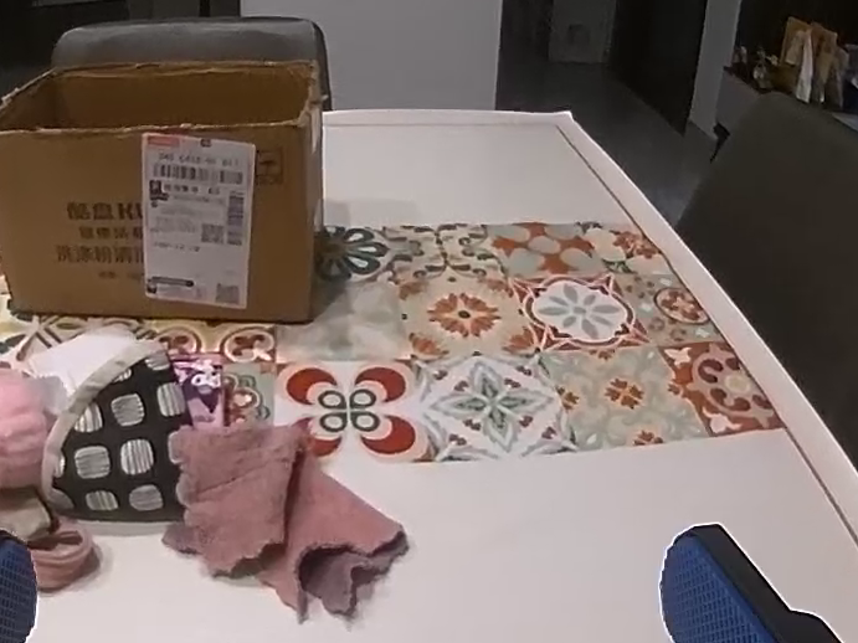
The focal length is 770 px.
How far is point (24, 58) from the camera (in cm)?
337.4
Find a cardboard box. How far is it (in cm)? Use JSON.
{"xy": [62, 150], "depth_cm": 46.4}
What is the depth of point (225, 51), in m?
0.902
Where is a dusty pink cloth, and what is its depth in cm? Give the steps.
Position in the image: (262, 509)
Edge pixels: (175, 458), (389, 564)
Apparent span = √((389 − 175)² + (564 − 458)²) = 239 px
True span ≈ 11.7 cm
Depth = focal length × true span / apparent span = 770 × 11.7 / 239 = 37.7 cm
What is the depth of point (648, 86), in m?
3.184
